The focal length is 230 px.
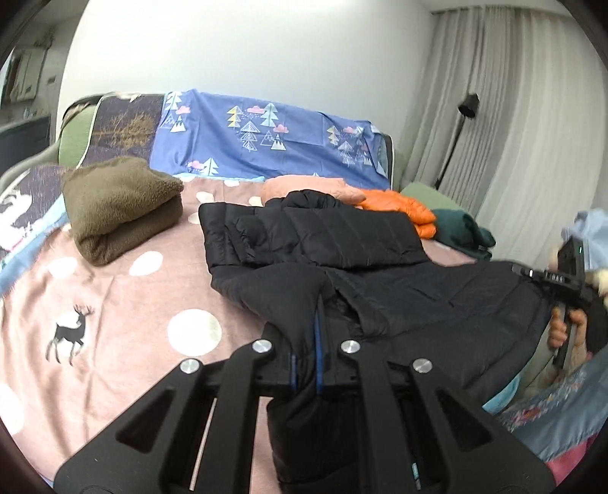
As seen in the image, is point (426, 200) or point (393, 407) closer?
point (393, 407)

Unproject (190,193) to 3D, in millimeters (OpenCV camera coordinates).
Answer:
(-409, -172, 763)

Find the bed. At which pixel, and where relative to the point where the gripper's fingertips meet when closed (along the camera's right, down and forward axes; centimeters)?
(114, 289), offset (-29.0, 4.0, 13.5)

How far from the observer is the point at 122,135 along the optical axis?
0.843 meters

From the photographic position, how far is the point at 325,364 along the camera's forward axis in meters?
0.077

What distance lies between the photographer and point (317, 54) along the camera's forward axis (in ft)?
3.806

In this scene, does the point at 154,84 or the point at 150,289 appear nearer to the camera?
the point at 150,289

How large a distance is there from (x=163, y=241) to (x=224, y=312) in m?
0.222

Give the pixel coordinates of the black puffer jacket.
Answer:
(342, 243)

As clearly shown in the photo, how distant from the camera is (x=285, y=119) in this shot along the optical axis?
3.936 feet

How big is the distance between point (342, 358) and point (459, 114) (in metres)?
1.812

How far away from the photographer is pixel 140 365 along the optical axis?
180 mm

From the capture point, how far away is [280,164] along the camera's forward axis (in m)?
1.218

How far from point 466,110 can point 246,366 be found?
161.9 cm

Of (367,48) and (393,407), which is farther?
(367,48)

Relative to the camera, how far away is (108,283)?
27.1 centimetres

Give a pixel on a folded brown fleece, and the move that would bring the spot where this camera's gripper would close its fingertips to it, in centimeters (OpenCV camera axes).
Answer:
(122,209), offset (-31.8, -8.9, 18.5)

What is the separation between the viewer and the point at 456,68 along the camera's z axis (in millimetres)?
1104

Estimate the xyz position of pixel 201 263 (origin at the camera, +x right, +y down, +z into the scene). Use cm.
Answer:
(-16.6, 3.8, 35.6)

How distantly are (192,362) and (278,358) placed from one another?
1.30 inches
